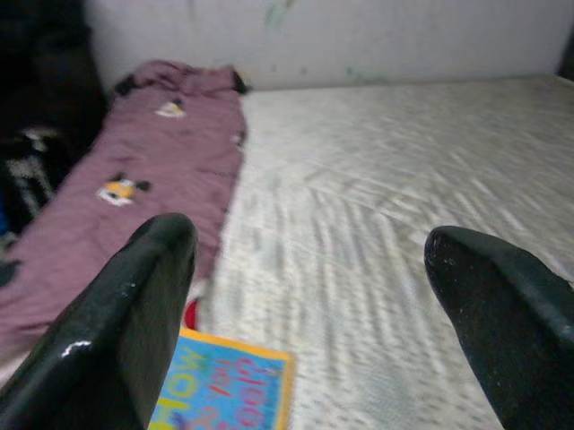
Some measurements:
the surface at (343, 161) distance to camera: 947 millimeters.
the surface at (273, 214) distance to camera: 768 millimeters.
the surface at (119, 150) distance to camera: 985 millimeters.
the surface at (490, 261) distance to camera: 74 millimeters.
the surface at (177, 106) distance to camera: 1184 millimeters.
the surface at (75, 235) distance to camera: 708 millimeters.
